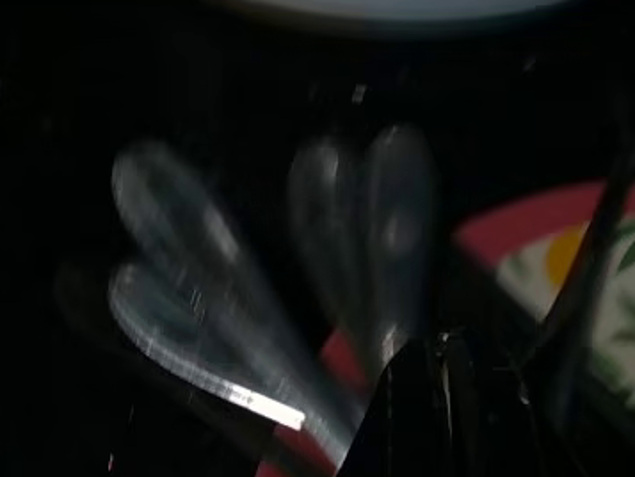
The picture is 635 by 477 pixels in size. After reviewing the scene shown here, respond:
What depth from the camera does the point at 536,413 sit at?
7.6 centimetres

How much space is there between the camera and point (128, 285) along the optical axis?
14.6 centimetres

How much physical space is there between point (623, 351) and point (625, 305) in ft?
0.052

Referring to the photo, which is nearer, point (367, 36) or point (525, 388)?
point (525, 388)

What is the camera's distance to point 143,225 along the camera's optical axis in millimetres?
152

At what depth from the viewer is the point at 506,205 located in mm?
209

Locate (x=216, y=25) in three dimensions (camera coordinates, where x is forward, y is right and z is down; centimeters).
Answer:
(27.8, -3.7, -7.9)

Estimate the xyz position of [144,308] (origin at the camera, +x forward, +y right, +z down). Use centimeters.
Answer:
(14.3, -3.3, 1.4)

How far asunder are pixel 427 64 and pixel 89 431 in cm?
16.7

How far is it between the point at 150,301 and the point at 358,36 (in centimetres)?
16.3

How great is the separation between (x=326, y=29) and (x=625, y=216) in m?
0.137

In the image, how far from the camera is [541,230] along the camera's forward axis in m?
0.184

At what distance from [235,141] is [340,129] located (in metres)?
0.033

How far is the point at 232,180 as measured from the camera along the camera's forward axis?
0.220 m

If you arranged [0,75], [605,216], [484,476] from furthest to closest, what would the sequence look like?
1. [0,75]
2. [605,216]
3. [484,476]

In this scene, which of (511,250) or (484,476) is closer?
(484,476)

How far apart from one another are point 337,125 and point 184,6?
9.2cm

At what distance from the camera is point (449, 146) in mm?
229

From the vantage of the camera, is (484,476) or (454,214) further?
(454,214)

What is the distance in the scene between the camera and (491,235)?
7.18 inches

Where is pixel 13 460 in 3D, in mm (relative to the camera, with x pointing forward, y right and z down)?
(163, -66, 48)

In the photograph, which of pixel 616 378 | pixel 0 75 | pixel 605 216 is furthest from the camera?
pixel 0 75

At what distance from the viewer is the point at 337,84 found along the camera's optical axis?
0.829 feet
